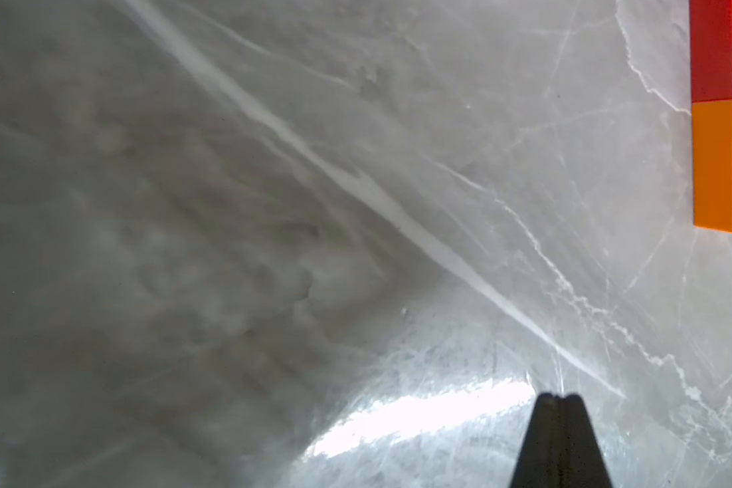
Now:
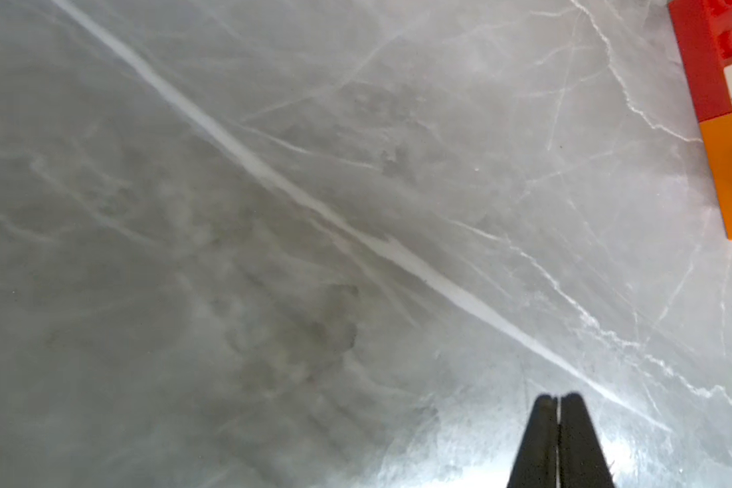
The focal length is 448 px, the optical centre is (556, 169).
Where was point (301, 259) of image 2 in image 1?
[247, 187]
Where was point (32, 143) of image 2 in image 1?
out of view
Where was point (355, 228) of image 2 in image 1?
[319, 156]
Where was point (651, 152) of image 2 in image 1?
[643, 117]
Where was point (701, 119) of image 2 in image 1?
[698, 94]
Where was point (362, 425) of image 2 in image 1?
[311, 387]
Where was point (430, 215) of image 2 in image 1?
[411, 153]
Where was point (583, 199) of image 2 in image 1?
[573, 157]
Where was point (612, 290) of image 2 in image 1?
[590, 255]
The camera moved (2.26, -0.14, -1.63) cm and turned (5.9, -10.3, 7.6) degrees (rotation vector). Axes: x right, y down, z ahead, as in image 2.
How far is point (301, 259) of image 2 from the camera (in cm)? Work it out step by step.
Match in image 1: (247, 187)
Lens distortion: small
Without the rotation = (247, 187) rotated by (-5.9, 10.3, -7.6) degrees = (358, 262)
Shift in x = 358 - 301 = 57 px
Pixels from centre = 358 - 556 = -198 px
Depth = (focal length × move right - pixels from centre × move ahead) / shift = (448 × 2.26 - (-198) × (-1.63)) / 57 = (1012.48 - 322.74) / 57 = 689.74 / 57 = 12.1 cm
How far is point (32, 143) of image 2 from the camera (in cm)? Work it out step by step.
Match in image 1: out of view, so can't triangulate
Estimated depth ≈ 10.0 cm
